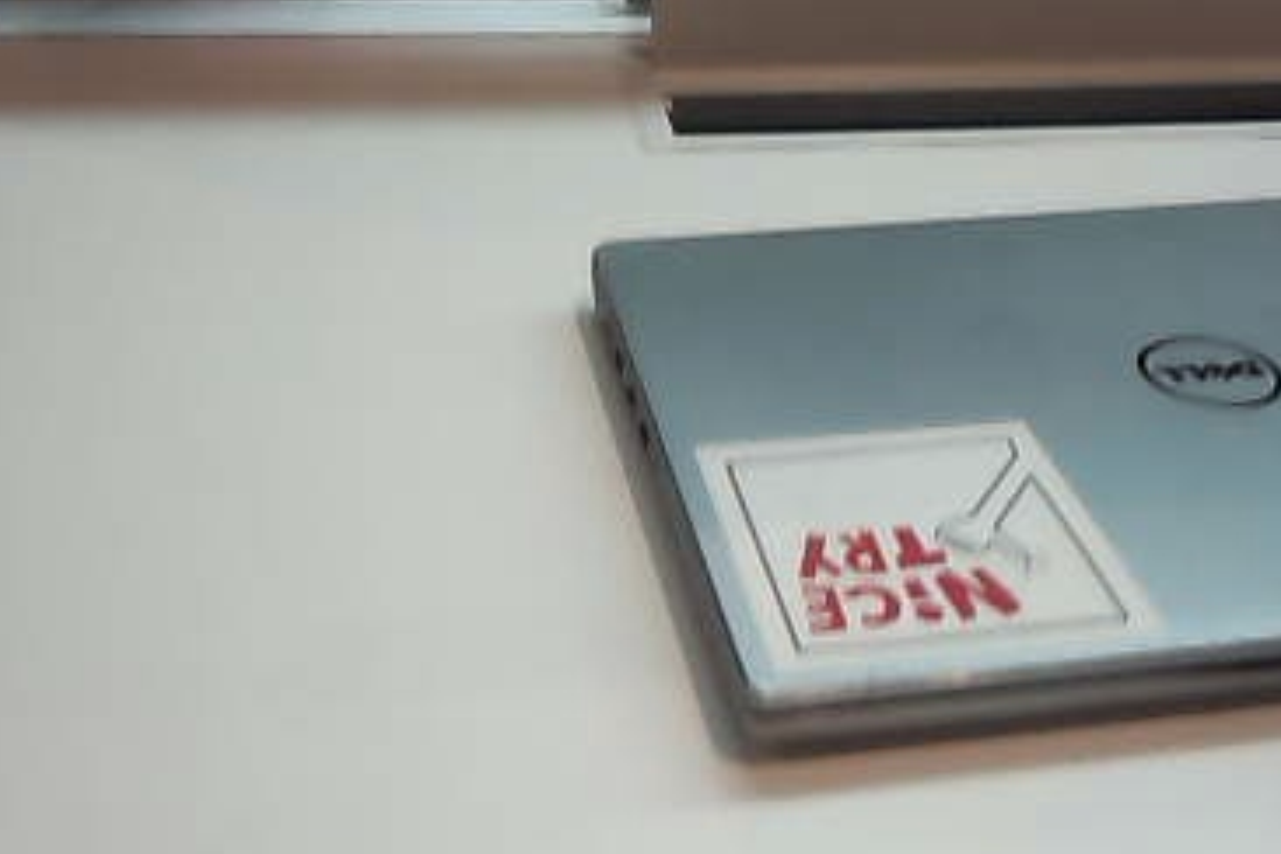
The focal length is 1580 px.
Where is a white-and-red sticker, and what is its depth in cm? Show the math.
Location: (936, 533)
Endpoints: (737, 552), (1093, 524)
Span in pixels = sqrt((1093 - 737)**2 + (552 - 524)**2) = 357 px
Actual span ~ 8.8 cm
Depth = focal length * actual span / span in pixels = 1580 * 8.8 / 357 = 38.9 cm
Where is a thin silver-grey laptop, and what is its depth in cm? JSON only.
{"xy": [1020, 470], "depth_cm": 40.4}
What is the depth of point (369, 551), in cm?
40.5
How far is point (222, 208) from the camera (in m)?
0.588
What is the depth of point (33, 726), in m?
0.348
